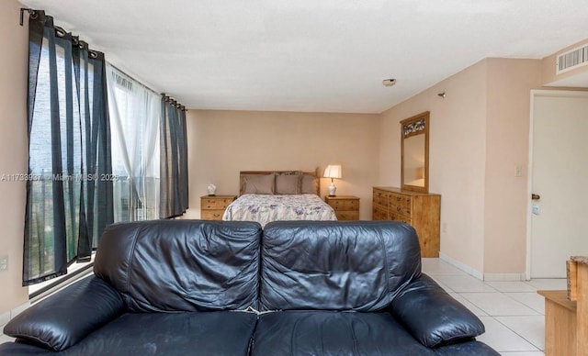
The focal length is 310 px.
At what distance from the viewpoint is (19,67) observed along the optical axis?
2348mm

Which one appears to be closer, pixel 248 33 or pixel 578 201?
pixel 248 33

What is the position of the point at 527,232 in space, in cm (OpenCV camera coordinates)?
(258, 60, 339)

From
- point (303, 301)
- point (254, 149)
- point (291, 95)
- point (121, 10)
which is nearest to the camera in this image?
point (303, 301)

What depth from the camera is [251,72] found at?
3875 millimetres

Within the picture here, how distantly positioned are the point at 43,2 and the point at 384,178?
18.6ft

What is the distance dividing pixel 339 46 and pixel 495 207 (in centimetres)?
241

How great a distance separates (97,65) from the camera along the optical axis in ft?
10.4

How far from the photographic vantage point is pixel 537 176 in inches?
134

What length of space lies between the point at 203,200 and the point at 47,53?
366 centimetres

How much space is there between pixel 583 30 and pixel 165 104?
5236 mm

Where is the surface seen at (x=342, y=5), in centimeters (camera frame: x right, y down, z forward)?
(36, -130, 232)

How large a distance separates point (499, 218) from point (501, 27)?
1.95 metres

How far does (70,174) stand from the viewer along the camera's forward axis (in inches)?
107

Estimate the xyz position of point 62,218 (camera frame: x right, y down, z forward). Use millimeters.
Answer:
(-1940, 342, 2572)

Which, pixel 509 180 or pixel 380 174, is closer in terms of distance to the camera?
pixel 509 180

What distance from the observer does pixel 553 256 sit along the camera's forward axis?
3434mm

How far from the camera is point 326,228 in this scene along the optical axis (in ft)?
6.18

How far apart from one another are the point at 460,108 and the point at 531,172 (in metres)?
1.05

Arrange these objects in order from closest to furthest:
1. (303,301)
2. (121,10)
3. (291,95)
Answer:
1. (303,301)
2. (121,10)
3. (291,95)

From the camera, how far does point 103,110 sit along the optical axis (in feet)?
10.7

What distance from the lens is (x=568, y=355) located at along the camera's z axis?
5.80 ft

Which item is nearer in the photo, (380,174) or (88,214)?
(88,214)
